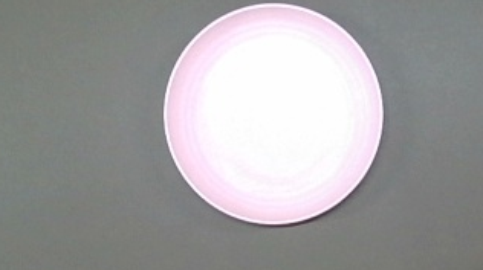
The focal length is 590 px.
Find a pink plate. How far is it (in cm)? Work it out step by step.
Pixel: (272, 95)
Edges: (274, 3), (274, 223)
Apparent size = 223 - 3 = 220 px
Real size ≈ 19.8 cm
Depth = focal length × real size / apparent size = 590 × 19.8 / 220 = 53.1 cm
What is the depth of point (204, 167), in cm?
54.6
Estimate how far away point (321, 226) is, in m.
0.56
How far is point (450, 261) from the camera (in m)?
0.56
